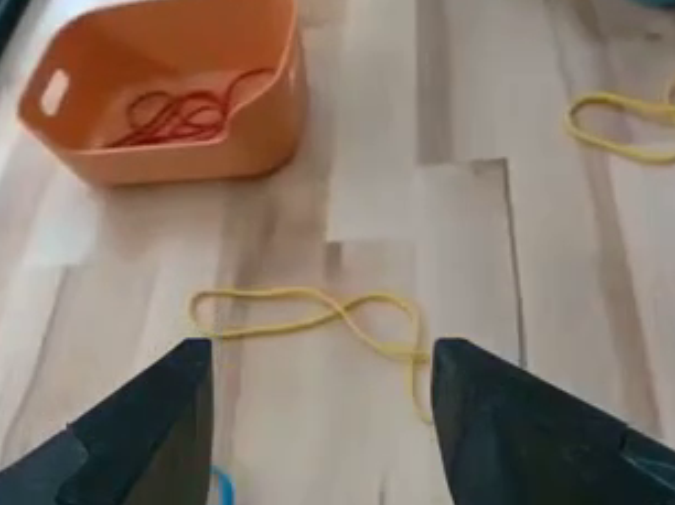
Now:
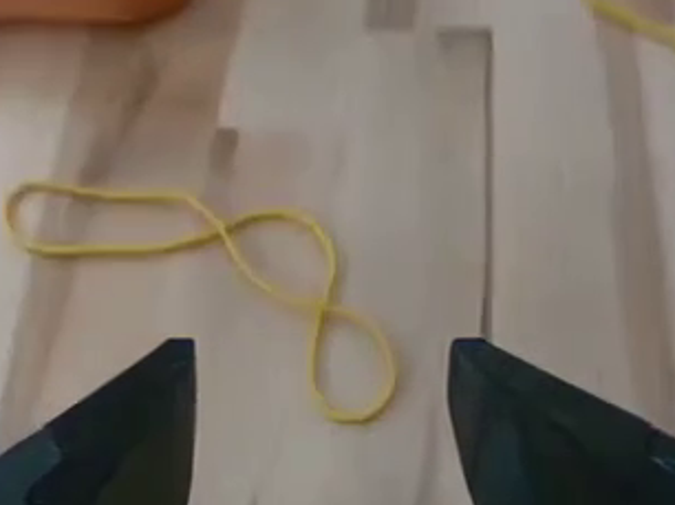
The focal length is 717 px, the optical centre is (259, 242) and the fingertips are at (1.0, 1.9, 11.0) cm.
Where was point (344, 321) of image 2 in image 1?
[430, 364]
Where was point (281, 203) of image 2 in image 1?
[378, 288]
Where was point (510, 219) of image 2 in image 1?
[532, 288]
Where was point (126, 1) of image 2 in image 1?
[254, 161]
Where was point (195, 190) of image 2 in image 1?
[317, 285]
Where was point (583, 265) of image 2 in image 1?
[584, 317]
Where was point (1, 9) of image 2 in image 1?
[166, 175]
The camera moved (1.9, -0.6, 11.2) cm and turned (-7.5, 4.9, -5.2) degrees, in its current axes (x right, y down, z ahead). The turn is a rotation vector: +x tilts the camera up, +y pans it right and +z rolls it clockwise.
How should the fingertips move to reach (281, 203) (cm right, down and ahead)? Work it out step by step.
Same point in image 1: (378, 288)
Lens distortion: small
With the camera's turn undone = (378, 288) rotated by (7.5, -4.9, 5.2) degrees = (315, 202)
Shift in x = 315 − 281 = 34 px
Pixels from centre = 315 − 259 = 56 px
Depth = (focal length × move right − pixels from centre × move ahead) / shift = (717 × 1.9 − 56 × 11.2) / 34 = (1362.3 − 627.2) / 34 = 735.1 / 34 = 21.6 cm
Right of the camera = (x − centre x) × depth / focal length = (281 − 259) × 21.6 / 717 = 0.7 cm
Down from the camera = (y − centre y) × depth / focal length = (203 − 242) × 21.6 / 717 = -1.2 cm
From the fingertips = (right, down, depth) − fingertips = (0.7, -1.2, 21.6) − (1.0, 1.9, 11.0) = (-0.3, -3.1, 10.6) cm
Between the fingers? no
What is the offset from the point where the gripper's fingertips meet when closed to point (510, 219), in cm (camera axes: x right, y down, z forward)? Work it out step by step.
Same point in image 1: (532, 288)
Lens distortion: small
With the camera's turn undone = (532, 288) rotated by (7.5, -4.9, 5.2) degrees = (463, 215)
Shift in x = 463 − 510 = -47 px
Pixels from centre = 463 − 259 = 204 px
Depth = (focal length × move right − pixels from centre × move ahead) / shift = (717 × 1.9 − 204 × 11.2) / (-47) = (1362.3 − 2284.8) / (-47) = -922.5 / (-47) = 19.6 cm
Right of the camera = (x − centre x) × depth / focal length = (510 − 259) × 19.6 / 717 = 6.9 cm
Down from the camera = (y − centre y) × depth / focal length = (219 − 242) × 19.6 / 717 = -0.6 cm
From the fingertips = (right, down, depth) − fingertips = (6.9, -0.6, 19.6) − (1.0, 1.9, 11.0) = (5.9, -2.5, 8.6) cm
Between the fingers? no
